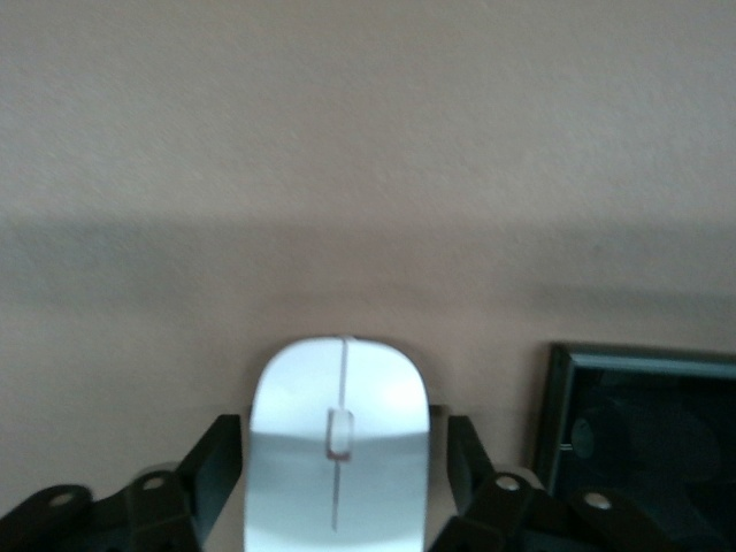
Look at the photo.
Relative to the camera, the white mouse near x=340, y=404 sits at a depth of 13.3 centimeters.
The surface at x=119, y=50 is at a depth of 13.7 centimeters.
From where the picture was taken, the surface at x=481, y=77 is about 13.8 centimeters away.
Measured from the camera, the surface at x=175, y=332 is 15.0 centimeters away.
